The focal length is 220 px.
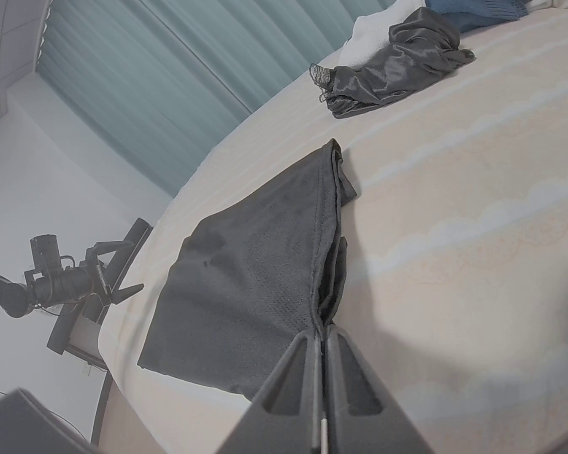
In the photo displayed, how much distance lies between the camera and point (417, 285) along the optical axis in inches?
3.69

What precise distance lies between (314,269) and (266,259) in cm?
5.5

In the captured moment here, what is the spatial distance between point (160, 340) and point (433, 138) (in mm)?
344

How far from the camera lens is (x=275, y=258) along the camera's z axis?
16.4cm

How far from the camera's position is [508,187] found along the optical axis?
0.08m

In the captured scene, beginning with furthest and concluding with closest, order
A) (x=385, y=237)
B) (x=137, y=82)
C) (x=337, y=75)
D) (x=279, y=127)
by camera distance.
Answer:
(x=137, y=82) → (x=279, y=127) → (x=337, y=75) → (x=385, y=237)

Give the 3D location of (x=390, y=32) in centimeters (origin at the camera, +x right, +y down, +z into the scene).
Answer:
(11.9, -23.5, 18.5)

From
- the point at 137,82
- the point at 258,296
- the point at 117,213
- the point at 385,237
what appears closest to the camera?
the point at 385,237

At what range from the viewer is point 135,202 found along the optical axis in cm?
226.0

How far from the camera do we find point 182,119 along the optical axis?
176.1cm

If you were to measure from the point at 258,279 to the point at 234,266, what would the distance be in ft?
0.14

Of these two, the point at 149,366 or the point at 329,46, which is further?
the point at 329,46

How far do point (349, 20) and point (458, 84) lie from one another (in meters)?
1.41

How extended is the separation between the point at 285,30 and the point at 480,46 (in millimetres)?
1430

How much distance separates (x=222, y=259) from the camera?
224 millimetres

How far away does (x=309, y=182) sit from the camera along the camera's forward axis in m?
0.20

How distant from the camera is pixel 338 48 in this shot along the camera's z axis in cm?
112.4

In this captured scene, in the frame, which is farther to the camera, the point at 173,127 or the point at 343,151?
the point at 173,127

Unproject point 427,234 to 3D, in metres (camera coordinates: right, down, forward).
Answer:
(0.079, 0.005, 0.104)

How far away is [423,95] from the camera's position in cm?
17.8

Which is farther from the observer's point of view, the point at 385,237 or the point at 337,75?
the point at 337,75

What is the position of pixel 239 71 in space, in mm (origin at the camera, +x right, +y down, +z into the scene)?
(-356, -1119, 1379)

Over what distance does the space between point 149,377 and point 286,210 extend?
0.28m
